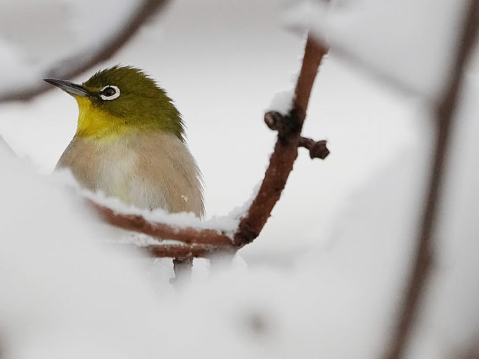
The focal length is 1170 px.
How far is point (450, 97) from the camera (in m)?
0.138
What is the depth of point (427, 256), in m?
0.140
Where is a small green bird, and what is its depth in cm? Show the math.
Pixel: (131, 142)
Endpoints: (60, 79), (199, 216)
Size in pixels = √((199 - 60)² + (216 - 79)²) = 195 px
Actual size ≈ 5.8 cm
Distance = focal length · actual size / size in pixels = 1170 · 5.8 / 195 = 34.8 cm
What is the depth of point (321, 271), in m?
0.158
